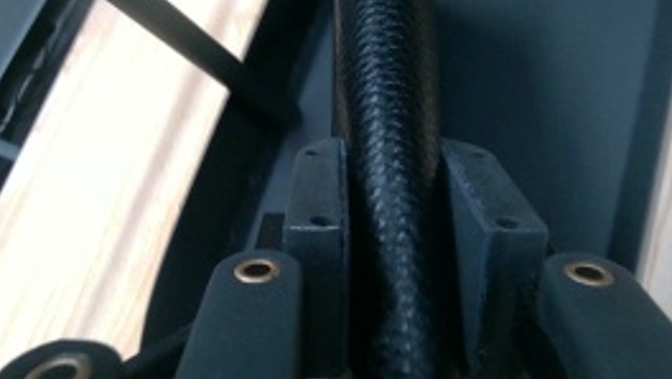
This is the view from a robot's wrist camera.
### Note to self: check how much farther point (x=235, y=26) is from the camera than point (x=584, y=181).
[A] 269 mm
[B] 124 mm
B

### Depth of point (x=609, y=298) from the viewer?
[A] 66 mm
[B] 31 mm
A

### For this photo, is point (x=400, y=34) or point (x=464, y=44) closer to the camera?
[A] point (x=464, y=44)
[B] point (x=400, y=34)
B

